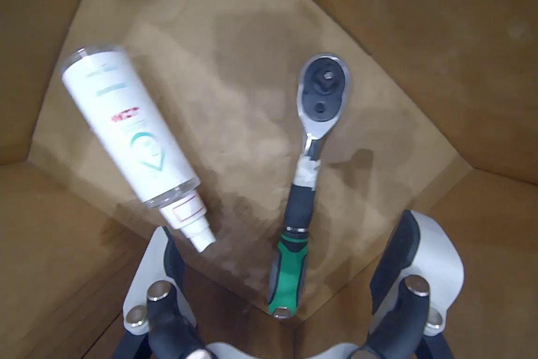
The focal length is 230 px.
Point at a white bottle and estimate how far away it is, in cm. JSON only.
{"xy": [100, 78], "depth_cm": 11.3}
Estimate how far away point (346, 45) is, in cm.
13.5
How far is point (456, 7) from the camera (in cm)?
6.2
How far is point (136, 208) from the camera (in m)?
0.183
